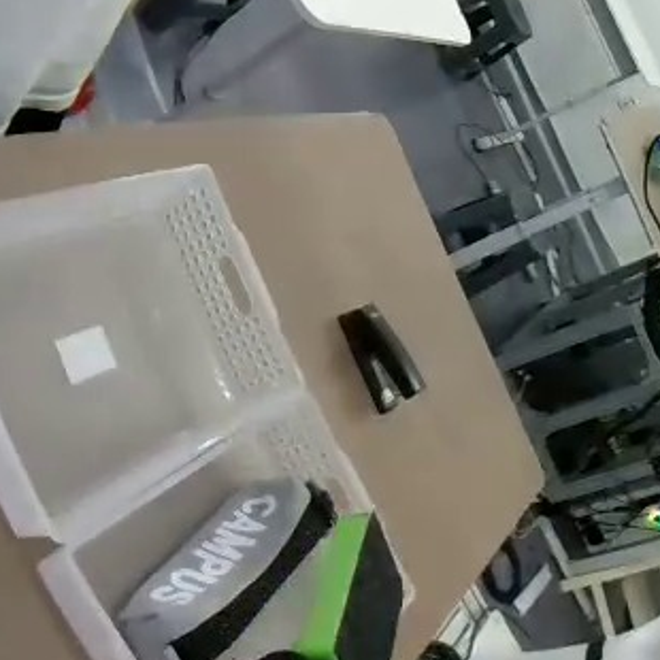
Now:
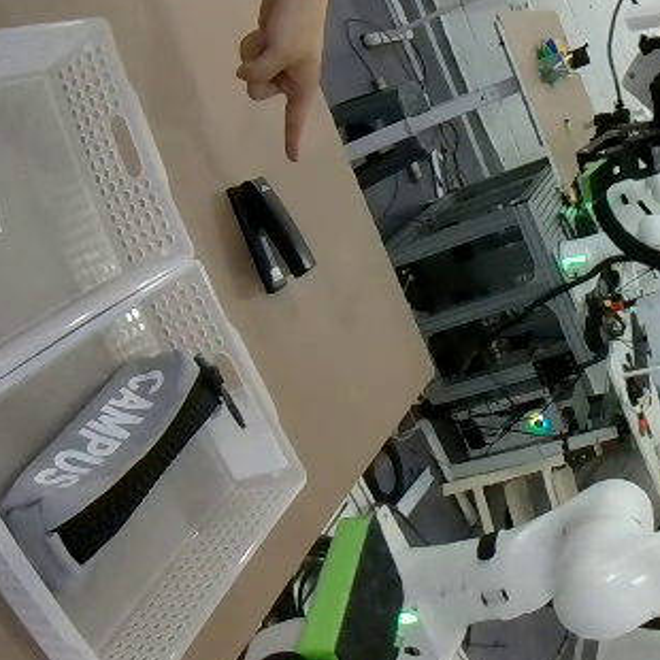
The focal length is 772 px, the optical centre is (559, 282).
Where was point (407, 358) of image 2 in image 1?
[518, 467]
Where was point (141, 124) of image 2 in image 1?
[248, 266]
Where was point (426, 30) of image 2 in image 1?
[537, 132]
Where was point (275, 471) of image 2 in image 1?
hidden
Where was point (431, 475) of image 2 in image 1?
[549, 572]
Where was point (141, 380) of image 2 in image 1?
[254, 503]
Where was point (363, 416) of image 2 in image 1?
[472, 529]
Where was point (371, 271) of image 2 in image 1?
[480, 388]
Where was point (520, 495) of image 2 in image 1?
[639, 590]
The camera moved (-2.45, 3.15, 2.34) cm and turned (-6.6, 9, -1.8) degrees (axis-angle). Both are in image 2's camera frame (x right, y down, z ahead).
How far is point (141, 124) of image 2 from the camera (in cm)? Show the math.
Same point in image 1: (248, 266)
Lens distortion: too large to triangulate
Estimated depth ≈ 52.4 cm
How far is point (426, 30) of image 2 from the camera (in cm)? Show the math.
Same point in image 1: (537, 132)
Lens distortion: too large to triangulate
Estimated depth ≈ 365.6 cm
